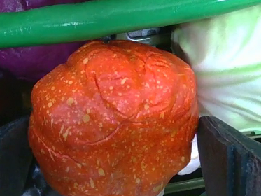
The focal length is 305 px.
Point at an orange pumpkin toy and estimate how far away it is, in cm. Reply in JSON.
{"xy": [116, 112], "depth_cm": 10.7}
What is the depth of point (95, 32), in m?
0.12
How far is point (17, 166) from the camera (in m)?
0.12
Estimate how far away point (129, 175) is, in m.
0.12
